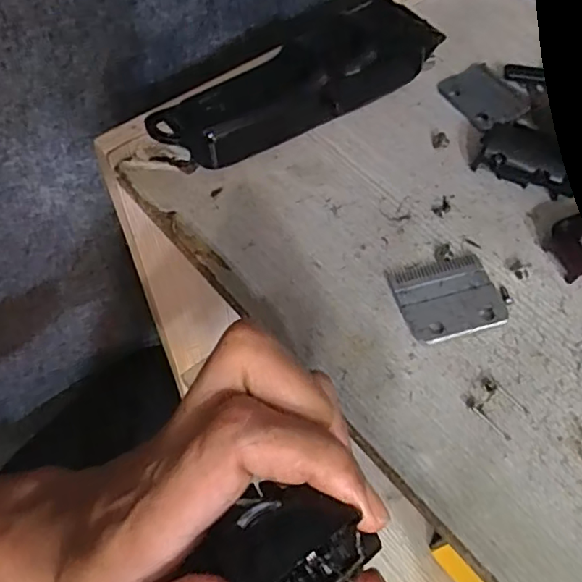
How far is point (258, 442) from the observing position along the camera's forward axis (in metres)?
0.150

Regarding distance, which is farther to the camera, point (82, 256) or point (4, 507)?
point (82, 256)

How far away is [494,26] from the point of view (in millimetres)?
377

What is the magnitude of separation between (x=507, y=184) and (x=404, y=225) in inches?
2.47

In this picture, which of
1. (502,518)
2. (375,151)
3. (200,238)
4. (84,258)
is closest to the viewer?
(502,518)

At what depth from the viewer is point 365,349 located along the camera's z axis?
252 millimetres

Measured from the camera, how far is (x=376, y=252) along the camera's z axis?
27.9 cm

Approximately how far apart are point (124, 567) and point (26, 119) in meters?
0.360

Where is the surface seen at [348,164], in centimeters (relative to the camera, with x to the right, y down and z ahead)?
(3.1, -6.9, 31.0)

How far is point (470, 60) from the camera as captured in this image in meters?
0.356

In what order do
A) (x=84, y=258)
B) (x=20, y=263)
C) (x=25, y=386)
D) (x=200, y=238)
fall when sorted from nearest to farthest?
(x=200, y=238)
(x=20, y=263)
(x=84, y=258)
(x=25, y=386)

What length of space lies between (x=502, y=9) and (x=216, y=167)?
23.8 cm

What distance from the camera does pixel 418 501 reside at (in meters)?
0.220

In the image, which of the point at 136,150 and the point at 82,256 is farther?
the point at 82,256

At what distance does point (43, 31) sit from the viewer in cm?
38.5

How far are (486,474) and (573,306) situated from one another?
3.70 inches

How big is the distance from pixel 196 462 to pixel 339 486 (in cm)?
3.9

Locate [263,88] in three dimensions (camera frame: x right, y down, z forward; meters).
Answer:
(-0.014, -0.105, 0.296)

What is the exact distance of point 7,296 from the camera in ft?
1.727

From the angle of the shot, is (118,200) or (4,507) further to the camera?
(118,200)

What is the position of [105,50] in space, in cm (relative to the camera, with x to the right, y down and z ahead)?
(-13.8, -17.9, 42.4)

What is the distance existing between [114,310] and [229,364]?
1.693ft

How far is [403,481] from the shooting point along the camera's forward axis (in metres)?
0.223
